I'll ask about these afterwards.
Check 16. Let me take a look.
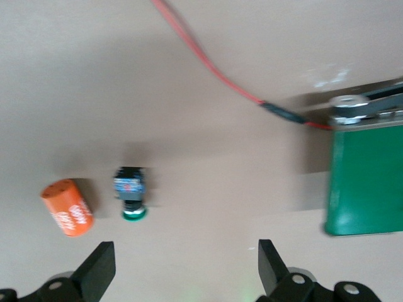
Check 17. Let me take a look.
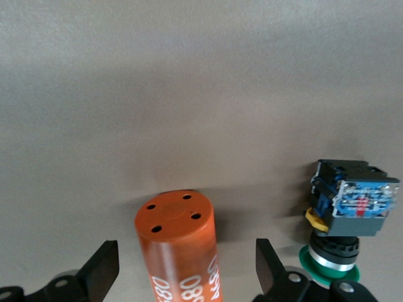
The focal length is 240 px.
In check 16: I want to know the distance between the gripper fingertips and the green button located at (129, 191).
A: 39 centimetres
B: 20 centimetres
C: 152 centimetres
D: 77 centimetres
B: 20 centimetres
